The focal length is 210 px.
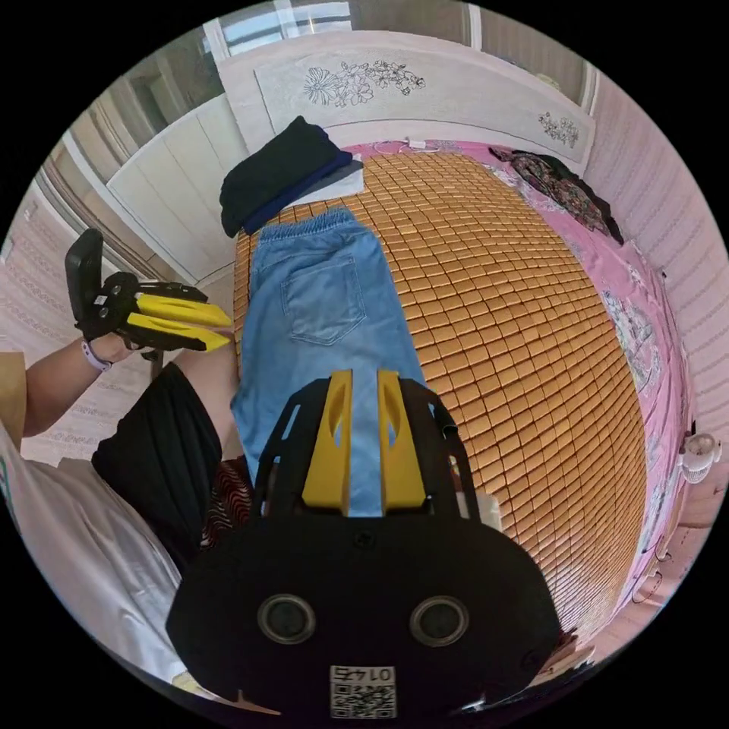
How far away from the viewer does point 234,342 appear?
36.0cm

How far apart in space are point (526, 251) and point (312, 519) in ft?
2.000

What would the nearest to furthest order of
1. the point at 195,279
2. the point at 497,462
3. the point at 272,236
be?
the point at 497,462 → the point at 272,236 → the point at 195,279

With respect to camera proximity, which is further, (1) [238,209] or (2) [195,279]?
(2) [195,279]

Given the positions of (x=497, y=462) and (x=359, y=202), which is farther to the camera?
(x=359, y=202)

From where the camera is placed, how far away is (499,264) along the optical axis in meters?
0.364

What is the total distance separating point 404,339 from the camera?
32.4 cm

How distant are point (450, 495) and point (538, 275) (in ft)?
1.755

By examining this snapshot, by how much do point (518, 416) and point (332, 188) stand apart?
2.158 ft

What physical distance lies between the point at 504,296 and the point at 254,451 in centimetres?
51.6

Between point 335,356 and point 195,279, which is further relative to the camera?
point 195,279

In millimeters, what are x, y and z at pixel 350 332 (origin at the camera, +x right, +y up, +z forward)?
(-26, 63, 327)

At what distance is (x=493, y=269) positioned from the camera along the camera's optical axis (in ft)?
1.184

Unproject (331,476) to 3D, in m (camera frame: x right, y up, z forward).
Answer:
(-0.012, -0.034, 0.065)

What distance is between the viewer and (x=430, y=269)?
0.365 metres

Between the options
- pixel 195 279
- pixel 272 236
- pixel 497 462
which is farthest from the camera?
pixel 195 279

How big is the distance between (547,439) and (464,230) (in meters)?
0.464

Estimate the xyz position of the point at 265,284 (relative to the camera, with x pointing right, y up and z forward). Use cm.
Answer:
(-18.8, 16.3, 34.9)

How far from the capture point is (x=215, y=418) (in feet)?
1.096

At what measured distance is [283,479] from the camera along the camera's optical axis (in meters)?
0.063

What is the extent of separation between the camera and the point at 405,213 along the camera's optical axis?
1.369 feet

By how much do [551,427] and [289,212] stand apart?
2.468ft

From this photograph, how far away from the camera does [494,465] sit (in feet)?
0.901
